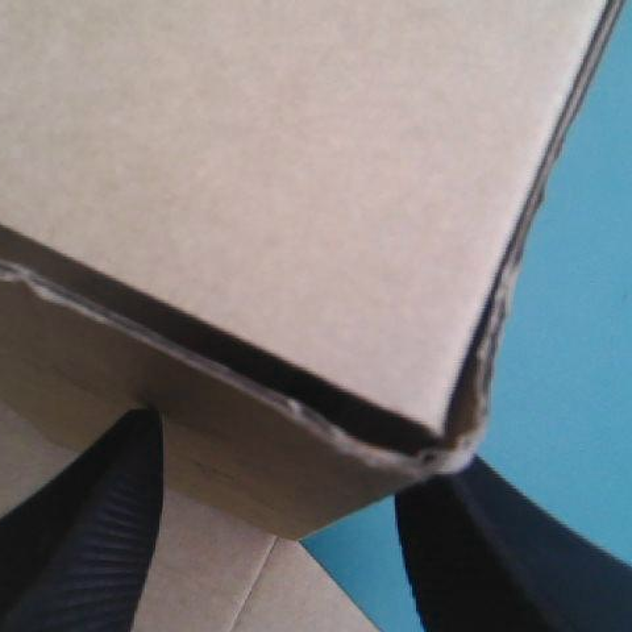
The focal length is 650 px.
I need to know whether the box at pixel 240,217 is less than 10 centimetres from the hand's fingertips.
yes
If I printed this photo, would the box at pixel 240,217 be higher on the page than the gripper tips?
yes
